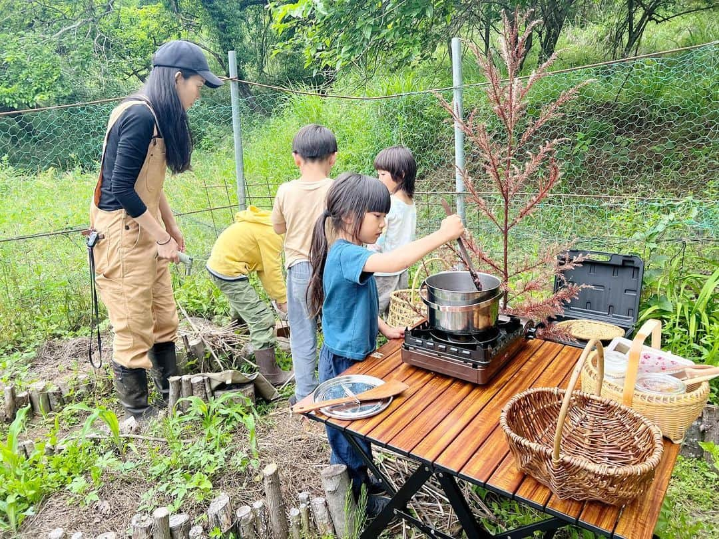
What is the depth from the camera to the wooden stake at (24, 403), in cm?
302.7
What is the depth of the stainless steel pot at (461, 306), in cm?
183.4
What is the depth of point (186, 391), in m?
2.83
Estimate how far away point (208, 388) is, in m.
2.86
